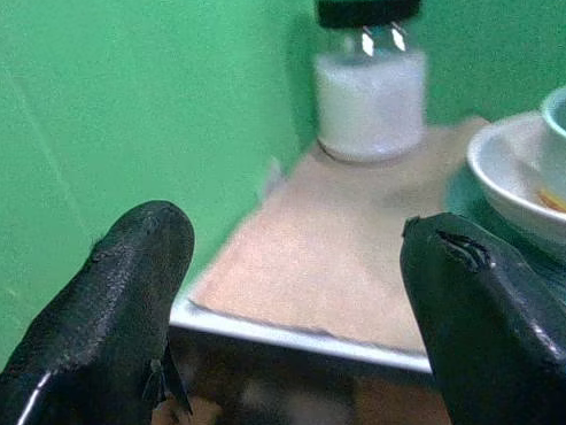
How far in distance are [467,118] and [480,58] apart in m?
0.063

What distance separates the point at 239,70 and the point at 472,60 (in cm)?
24.9

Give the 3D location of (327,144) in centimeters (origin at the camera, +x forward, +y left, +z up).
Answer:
(45.9, -4.3, 6.7)

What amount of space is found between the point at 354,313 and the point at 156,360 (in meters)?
0.228

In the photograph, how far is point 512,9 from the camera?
432 millimetres

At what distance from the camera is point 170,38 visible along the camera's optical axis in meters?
0.288

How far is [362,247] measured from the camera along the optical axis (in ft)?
1.122

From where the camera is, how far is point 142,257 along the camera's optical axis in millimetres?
76

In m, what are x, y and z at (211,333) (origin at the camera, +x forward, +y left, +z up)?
(0.296, 0.045, -0.077)

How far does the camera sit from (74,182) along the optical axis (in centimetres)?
23.9

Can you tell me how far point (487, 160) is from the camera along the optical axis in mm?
312

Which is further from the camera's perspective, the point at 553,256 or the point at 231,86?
the point at 231,86

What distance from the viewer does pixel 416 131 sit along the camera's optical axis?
1.478ft

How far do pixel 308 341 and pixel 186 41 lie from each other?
8.14 inches

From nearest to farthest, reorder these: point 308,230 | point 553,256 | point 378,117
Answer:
point 553,256, point 308,230, point 378,117

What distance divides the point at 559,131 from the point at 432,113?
249mm

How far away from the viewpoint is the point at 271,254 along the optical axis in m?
0.344

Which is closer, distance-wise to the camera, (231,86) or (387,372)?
(387,372)

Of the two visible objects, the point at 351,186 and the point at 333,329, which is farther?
the point at 351,186

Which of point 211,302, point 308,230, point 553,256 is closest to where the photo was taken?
point 553,256

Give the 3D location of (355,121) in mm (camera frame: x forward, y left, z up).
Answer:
(427, -66, 83)

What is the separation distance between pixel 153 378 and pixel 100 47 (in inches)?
8.54

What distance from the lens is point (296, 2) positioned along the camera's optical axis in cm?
42.5
